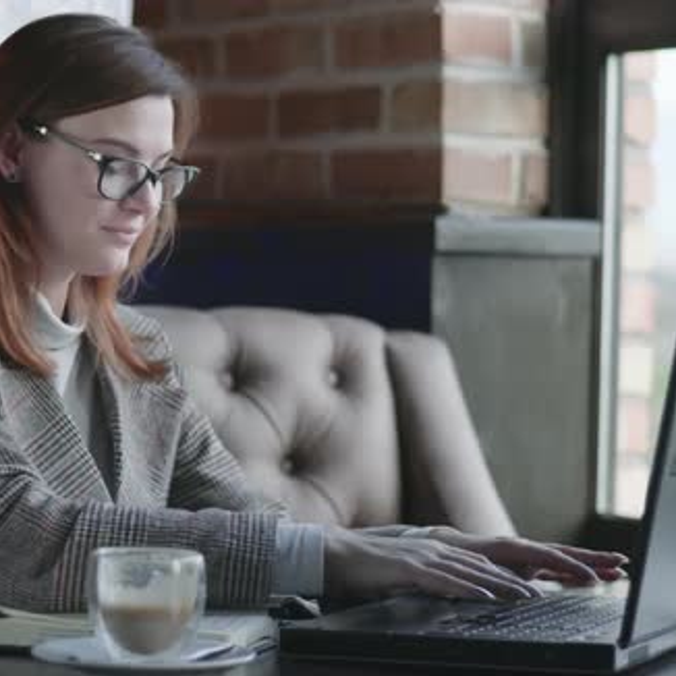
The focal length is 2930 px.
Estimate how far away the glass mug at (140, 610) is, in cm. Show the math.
Edge pixels: (87, 599), (206, 599)
True size ~ 8.3 cm
Apparent size = 206 - 87 = 119 px
Depth = focal length * true size / apparent size = 2930 * 8.3 / 119 = 204.4 cm
